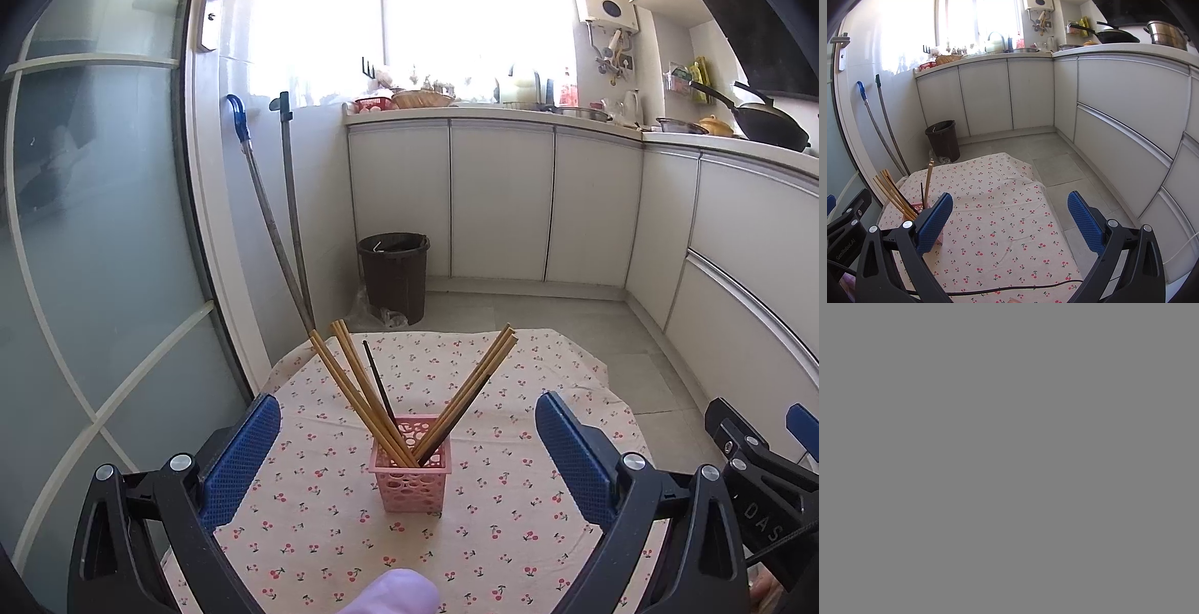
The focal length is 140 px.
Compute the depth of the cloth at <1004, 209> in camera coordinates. About 39 cm.
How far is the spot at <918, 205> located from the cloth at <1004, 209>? ~24 cm
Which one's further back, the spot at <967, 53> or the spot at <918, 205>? I think the spot at <967, 53>.
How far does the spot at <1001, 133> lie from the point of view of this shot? 132 cm or so.
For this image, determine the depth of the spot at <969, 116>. Roughly 119 cm.
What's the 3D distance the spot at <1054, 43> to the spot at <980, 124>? About 127 cm.
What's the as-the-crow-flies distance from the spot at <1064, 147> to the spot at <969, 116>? That's roughly 86 cm.
